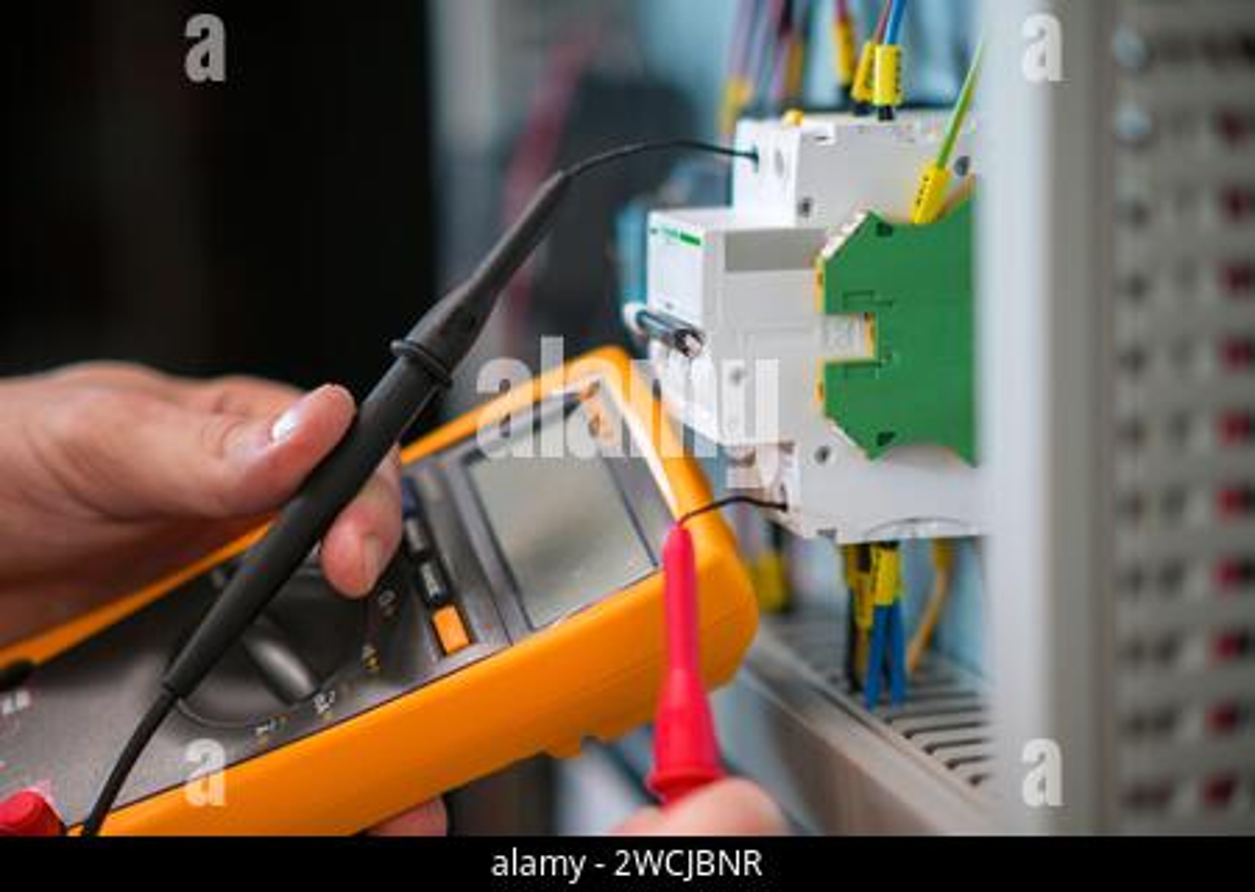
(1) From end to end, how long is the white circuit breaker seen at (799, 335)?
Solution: 3.3 inches.
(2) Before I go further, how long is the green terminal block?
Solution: 1.7 inches.
